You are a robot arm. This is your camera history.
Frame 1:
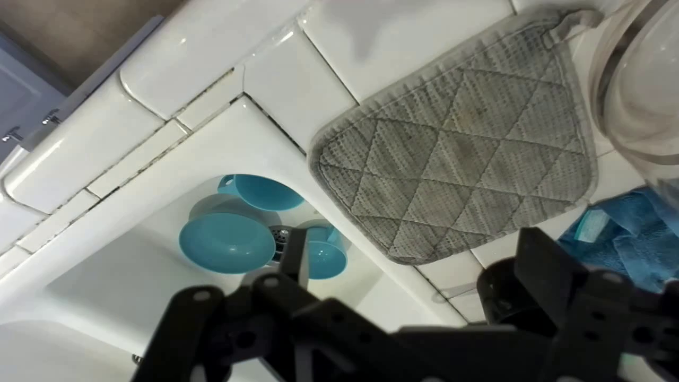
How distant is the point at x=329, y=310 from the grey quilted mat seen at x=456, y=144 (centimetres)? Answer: 22.1
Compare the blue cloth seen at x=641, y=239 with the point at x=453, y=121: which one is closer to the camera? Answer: point at x=453, y=121
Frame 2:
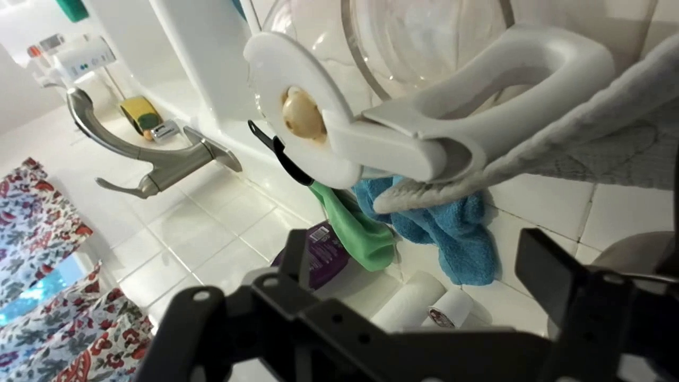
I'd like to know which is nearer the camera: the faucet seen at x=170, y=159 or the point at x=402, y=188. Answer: point at x=402, y=188
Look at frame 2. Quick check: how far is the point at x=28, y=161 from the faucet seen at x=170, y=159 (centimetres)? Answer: 37.2
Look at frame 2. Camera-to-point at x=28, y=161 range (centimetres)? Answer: 90.7
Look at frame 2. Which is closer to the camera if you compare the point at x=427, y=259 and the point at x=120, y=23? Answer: point at x=427, y=259
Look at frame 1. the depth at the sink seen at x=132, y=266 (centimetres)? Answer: 56.4
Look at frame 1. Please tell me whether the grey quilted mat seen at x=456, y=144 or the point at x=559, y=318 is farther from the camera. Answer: grey quilted mat seen at x=456, y=144
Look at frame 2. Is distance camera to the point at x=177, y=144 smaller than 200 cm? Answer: Yes.
